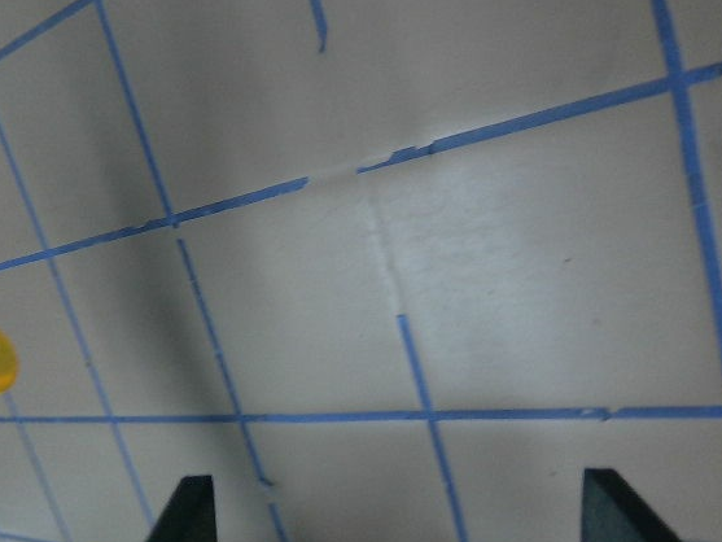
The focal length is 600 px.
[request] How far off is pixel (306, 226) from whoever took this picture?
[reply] ~22.2 inches.
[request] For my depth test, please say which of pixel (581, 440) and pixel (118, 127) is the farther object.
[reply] Pixel (118, 127).
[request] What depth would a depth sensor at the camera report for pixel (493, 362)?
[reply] ~20.3 inches.
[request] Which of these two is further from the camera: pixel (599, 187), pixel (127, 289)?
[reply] Pixel (127, 289).
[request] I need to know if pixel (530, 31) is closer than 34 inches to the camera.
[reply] Yes.
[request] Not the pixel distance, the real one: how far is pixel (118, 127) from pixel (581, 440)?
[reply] ~21.7 inches.
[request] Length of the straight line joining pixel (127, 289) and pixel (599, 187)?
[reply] ~21.2 inches.
